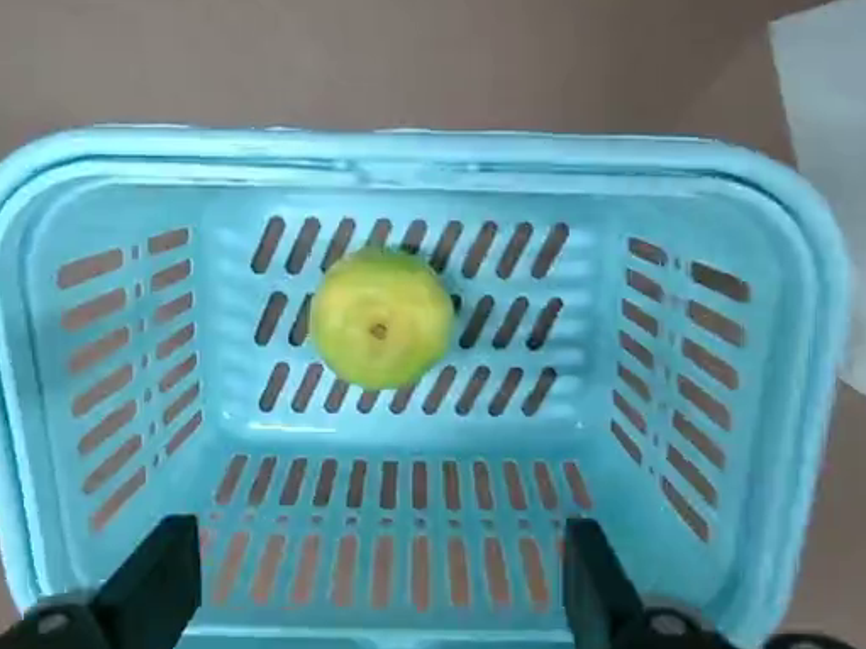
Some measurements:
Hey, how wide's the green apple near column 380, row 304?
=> 7.5 centimetres
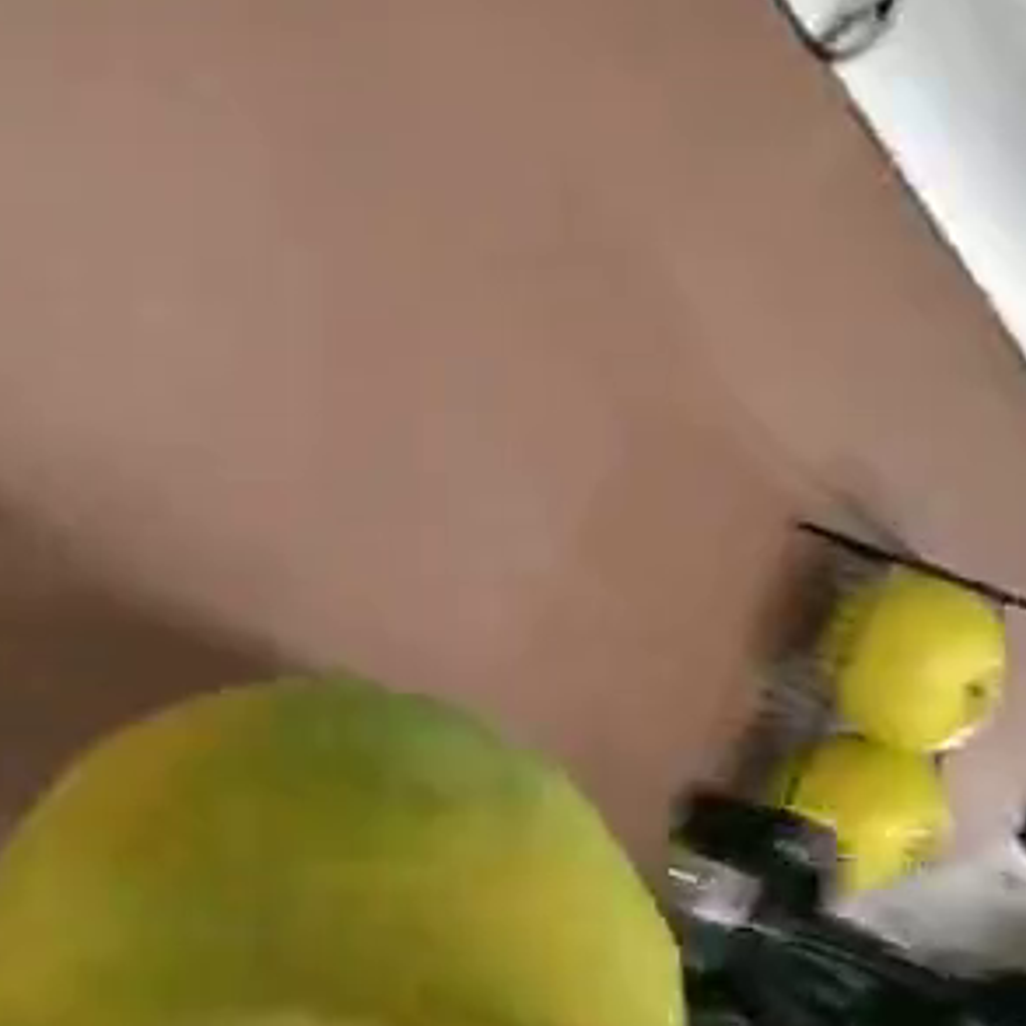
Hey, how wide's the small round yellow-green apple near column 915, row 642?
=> 10.7 centimetres
